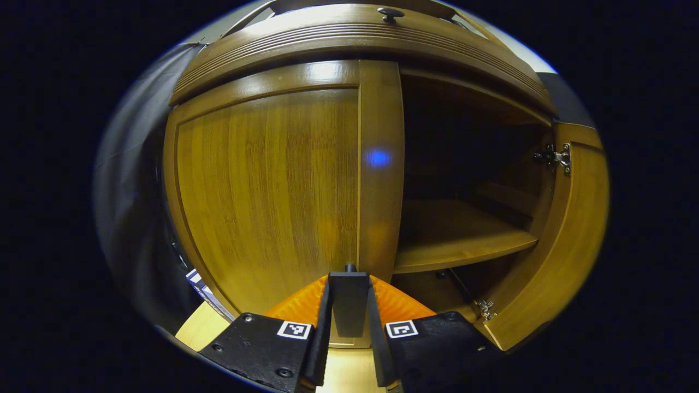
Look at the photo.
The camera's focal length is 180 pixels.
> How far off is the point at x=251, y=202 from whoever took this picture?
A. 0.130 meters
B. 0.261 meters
A
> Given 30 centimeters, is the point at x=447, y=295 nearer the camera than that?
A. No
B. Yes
A
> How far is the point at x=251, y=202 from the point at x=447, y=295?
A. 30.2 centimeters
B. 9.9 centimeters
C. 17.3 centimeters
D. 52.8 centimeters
D
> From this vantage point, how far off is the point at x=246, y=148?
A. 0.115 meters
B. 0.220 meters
A
